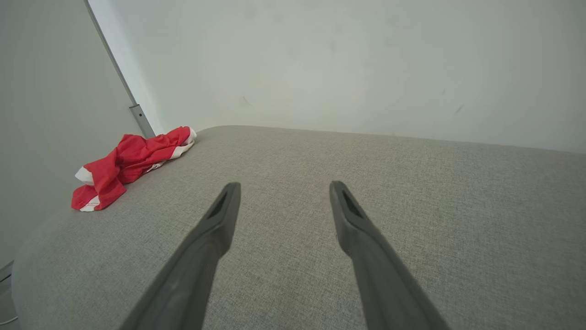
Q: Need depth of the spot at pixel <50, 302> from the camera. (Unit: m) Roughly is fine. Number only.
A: 0.22
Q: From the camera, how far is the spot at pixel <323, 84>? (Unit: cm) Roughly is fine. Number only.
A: 55
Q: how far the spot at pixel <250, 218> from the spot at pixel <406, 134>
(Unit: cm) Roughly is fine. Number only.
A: 42
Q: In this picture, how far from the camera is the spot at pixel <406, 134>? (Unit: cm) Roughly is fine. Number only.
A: 51
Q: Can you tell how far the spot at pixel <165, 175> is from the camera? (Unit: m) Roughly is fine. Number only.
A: 0.38
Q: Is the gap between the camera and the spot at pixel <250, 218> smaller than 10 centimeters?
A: Nope
